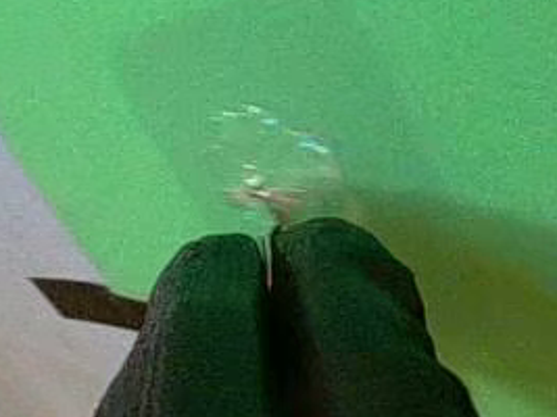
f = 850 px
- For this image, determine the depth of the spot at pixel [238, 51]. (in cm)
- 10.7 centimeters.
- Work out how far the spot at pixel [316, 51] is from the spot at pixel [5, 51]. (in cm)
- 8.5 centimeters.
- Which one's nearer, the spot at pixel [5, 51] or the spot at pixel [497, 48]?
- The spot at pixel [497, 48].
